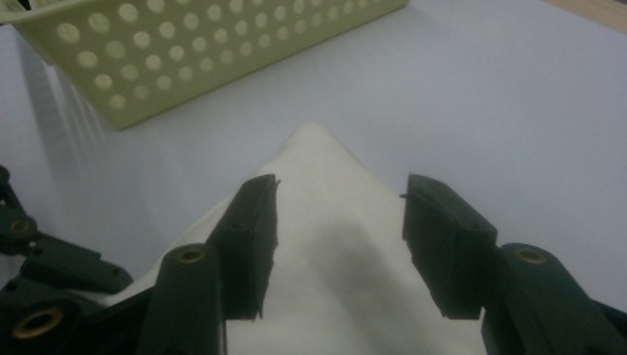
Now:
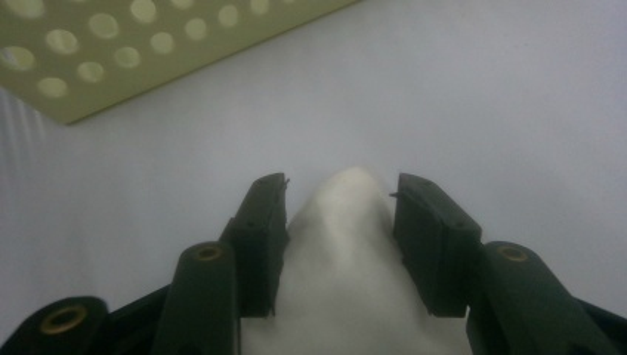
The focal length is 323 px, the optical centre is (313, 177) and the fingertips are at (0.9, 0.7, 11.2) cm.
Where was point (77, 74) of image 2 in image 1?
[133, 93]
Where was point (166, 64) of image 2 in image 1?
[187, 87]
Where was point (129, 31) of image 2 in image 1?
[166, 65]
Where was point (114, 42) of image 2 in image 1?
[158, 72]
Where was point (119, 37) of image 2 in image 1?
[161, 69]
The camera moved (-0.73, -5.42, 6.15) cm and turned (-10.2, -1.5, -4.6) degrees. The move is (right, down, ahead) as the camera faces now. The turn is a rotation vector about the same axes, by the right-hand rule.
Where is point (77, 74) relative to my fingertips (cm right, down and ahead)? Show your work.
In image 1: (133, 93)
Lens distortion: small
Corrected for the turn = (133, 93) rotated by (10.2, 1.5, 4.6) degrees = (142, 15)
Shift in x = 142 - 77 = 65 px
Pixels from centre = 142 - 313 = -171 px
Depth = (focal length * move right - pixels from centre * move ahead) / shift = (323 * (-0.73) - (-171) * 6.15) / 65 = (-235.79 - (-1051.65)) / 65 = 815.86 / 65 = 12.6 cm
Right of the camera = (x - centre x) * depth / focal length = (77 - 313) * 12.6 / 323 = -9.2 cm
Down from the camera = (y - centre y) * depth / focal length = (74 - 177) * 12.6 / 323 = -4.0 cm
From the fingertips = (right, down, depth) - fingertips = (-9.2, -4.0, 12.6) - (0.9, 0.7, 11.2) = (-10.1, -4.7, 1.4) cm
Is that point where the fingertips would close? no
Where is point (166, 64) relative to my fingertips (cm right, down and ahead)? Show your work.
In image 1: (187, 87)
Lens distortion: small
Corrected for the turn = (187, 87) rotated by (10.2, 1.5, 4.6) degrees = (198, 12)
Shift in y = 12 - 64 = -52 px
Pixels from centre = 12 - 177 = -165 px
Depth = (focal length * move down - pixels from centre * move ahead) / shift = (323 * (-5.42) - (-165) * 6.15) / (-52) = (-1750.66 - (-1014.75)) / (-52) = -735.91 / (-52) = 14.2 cm
Right of the camera = (x - centre x) * depth / focal length = (166 - 313) * 14.2 / 323 = -6.5 cm
Down from the camera = (y - centre y) * depth / focal length = (64 - 177) * 14.2 / 323 = -5.0 cm
From the fingertips = (right, down, depth) - fingertips = (-6.5, -5.0, 14.2) - (0.9, 0.7, 11.2) = (-7.4, -5.7, 3.0) cm
Is that point where the fingertips would close? no
